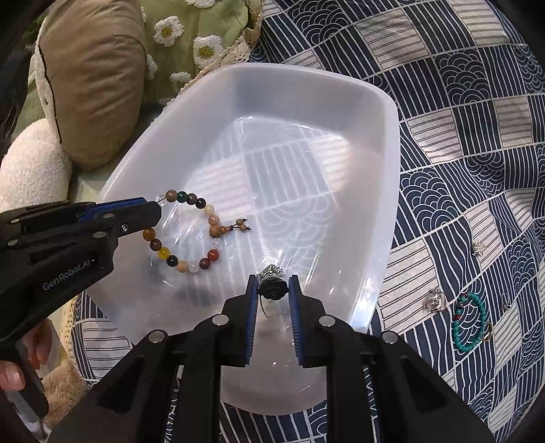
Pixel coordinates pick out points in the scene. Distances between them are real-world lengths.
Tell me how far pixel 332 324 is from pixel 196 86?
249 mm

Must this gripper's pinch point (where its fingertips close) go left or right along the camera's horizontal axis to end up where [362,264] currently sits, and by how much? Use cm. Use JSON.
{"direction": "right", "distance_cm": 4.6}

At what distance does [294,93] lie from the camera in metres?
0.207

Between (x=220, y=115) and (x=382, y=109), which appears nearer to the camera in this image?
(x=382, y=109)

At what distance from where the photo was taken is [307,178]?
20.4 centimetres

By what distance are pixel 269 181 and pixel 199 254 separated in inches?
3.84

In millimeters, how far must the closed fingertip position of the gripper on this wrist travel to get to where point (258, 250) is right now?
53

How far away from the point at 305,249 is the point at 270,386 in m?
0.119

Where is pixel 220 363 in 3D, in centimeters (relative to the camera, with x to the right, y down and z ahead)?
(-1.8, 5.0, 6.3)

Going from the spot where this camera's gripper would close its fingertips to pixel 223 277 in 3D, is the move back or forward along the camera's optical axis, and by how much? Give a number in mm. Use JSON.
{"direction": "forward", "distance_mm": 42}

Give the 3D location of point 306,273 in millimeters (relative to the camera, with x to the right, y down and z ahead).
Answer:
(29, 38, 167)

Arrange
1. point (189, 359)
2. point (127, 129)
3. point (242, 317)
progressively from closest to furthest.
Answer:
point (189, 359) → point (242, 317) → point (127, 129)

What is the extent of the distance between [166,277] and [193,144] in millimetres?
140

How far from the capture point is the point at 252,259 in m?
0.176

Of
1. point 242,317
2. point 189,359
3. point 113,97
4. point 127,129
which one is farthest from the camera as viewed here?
point 127,129

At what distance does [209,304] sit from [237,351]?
10.7 cm

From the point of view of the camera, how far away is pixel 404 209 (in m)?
0.181

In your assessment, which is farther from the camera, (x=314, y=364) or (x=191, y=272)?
(x=191, y=272)

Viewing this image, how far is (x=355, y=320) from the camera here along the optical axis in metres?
0.089

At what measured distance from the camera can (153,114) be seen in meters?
0.282

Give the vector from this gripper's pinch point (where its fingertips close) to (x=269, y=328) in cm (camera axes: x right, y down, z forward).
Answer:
(-0.3, 4.3, 2.2)

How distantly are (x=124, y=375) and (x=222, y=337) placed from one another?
0.137 ft

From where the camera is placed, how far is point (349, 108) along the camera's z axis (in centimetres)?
19.2

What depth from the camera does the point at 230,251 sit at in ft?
0.590

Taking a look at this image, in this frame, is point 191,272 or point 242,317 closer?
point 242,317

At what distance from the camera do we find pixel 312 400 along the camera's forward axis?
74mm

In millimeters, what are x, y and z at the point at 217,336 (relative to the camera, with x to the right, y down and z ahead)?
(-20, 42, 70)
